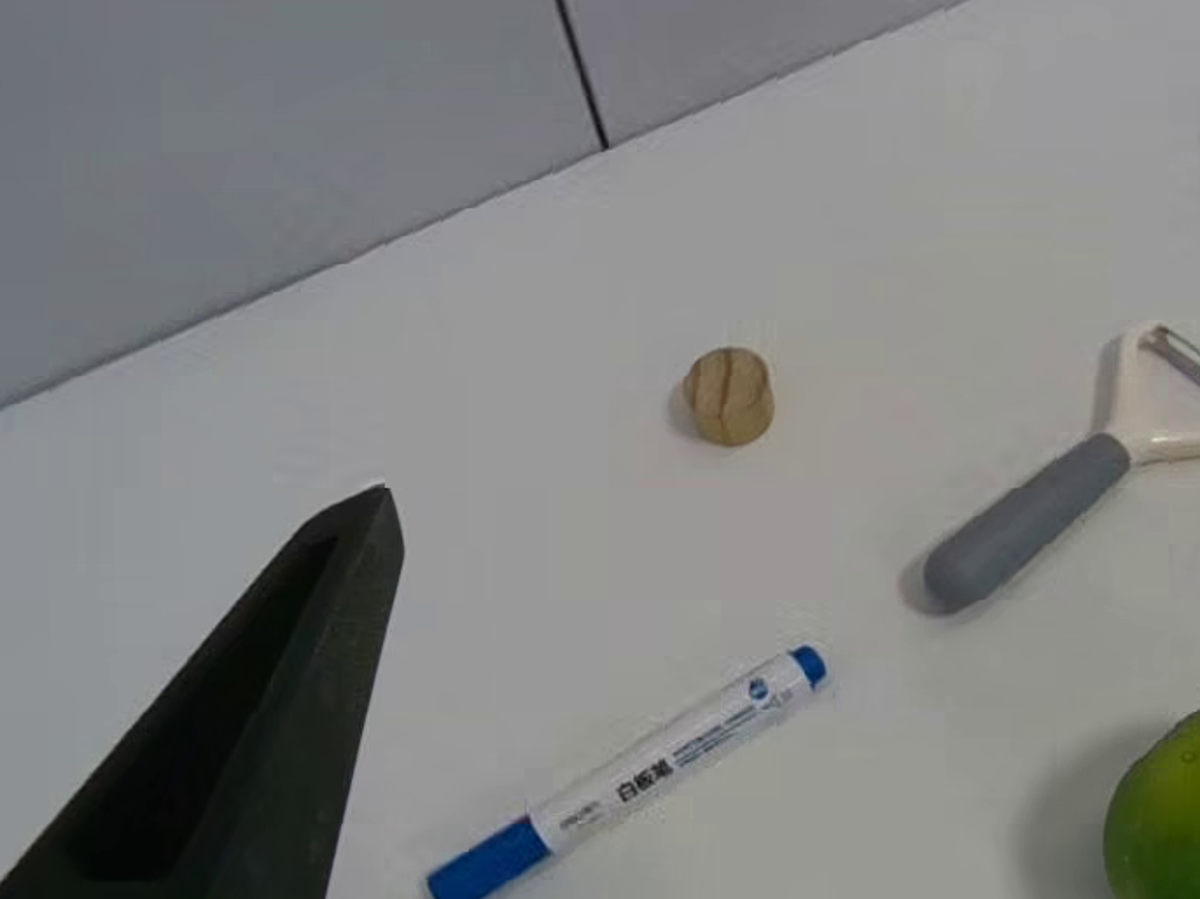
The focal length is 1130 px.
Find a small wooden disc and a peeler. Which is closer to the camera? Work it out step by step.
Small wooden disc: pixel (725, 385), depth: about 42.1 cm
Peeler: pixel (980, 555), depth: about 37.0 cm
Depths: 37.0 < 42.1
Closer to the camera: peeler
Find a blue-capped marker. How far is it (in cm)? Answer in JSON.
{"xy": [747, 709], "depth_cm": 36.5}
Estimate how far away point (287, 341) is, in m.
0.496
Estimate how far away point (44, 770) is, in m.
0.413
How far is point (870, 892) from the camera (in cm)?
34.7
